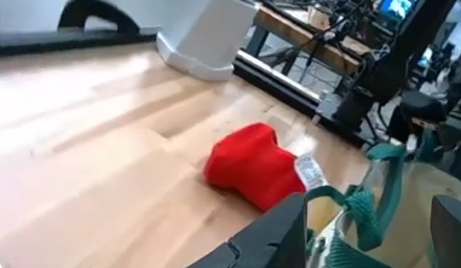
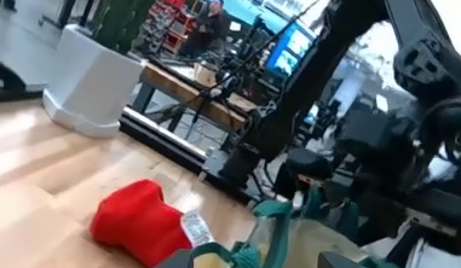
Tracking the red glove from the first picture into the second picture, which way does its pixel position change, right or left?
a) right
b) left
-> b) left
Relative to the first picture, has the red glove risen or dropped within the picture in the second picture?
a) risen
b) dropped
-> b) dropped
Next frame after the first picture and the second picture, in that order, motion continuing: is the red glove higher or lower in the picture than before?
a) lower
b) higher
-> a) lower
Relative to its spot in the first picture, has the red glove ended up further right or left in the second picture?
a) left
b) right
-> a) left
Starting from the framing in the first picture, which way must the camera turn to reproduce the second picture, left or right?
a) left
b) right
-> b) right
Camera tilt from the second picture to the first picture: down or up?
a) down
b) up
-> a) down
